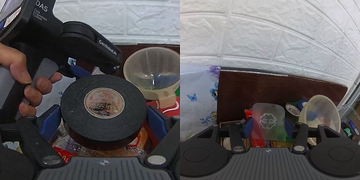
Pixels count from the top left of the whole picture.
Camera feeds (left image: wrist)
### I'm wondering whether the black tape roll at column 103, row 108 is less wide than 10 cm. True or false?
True

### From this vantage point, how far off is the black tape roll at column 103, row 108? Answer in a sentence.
The estimated depth of the black tape roll at column 103, row 108 from the camera is 0.132 m.

